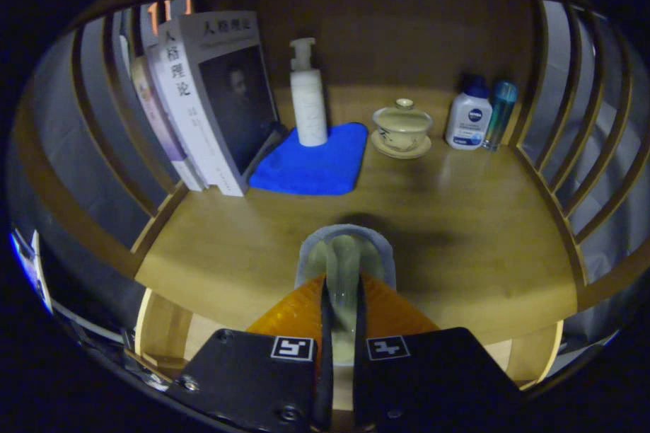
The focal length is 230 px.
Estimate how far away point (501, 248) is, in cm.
19.3
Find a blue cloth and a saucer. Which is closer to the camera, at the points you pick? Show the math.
Blue cloth: pixel (300, 170), depth ≈ 27.7 cm
Saucer: pixel (419, 151), depth ≈ 30.4 cm
Compare the depths: 27.7 < 30.4
Closer: blue cloth
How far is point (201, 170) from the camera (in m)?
0.26
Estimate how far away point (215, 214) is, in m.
0.25
